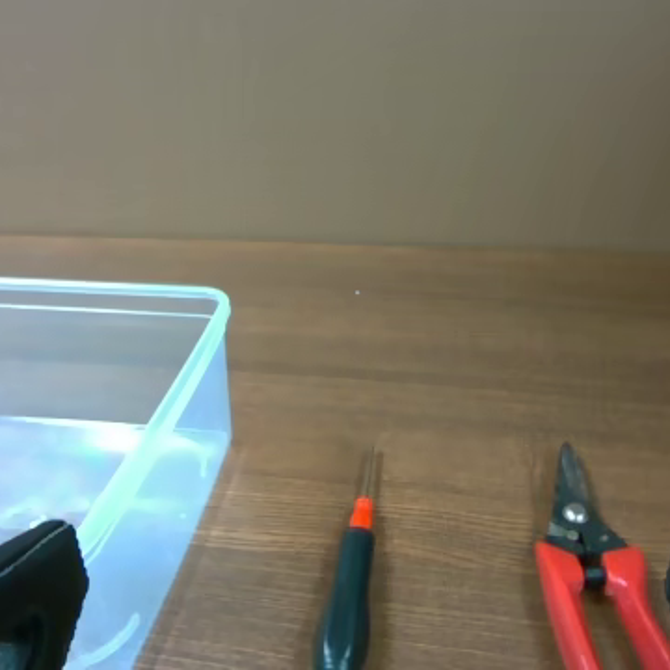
To lose sight of the pliers located at (589, 559) as quickly as possible by panning, which way should the camera go, right or left?
(a) left (b) right
Answer: a
Is a small rightward camera yaw a good way to centre the pliers located at (589, 559)?
(a) yes (b) no
Answer: a
